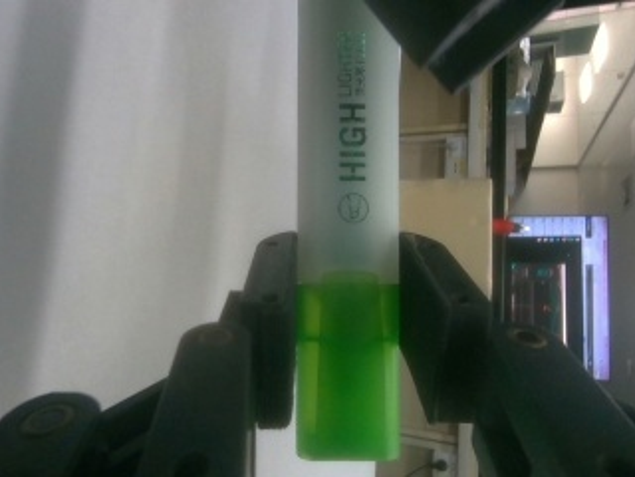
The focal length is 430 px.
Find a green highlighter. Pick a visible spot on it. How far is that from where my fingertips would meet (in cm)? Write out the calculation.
Where the fingertips would meet: pixel (342, 263), depth ≈ 11.2 cm
Green highlighter: pixel (348, 52), depth ≈ 8.5 cm
Forward = object depth - fingertip depth = 8.5 - 11.2 = -2.7 cm
Right of the fingertips ≈ -0.1 cm
Down from the fingertips ≈ -4.3 cm
Straight-line distance = sqrt(forward^2 + right^2 + down^2) = sqrt((-2.7)^2 + (-0.1)^2 + (-4.3)^2) = 5.1 cm
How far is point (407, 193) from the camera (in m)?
0.294
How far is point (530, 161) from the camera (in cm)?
316.1
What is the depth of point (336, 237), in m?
0.082
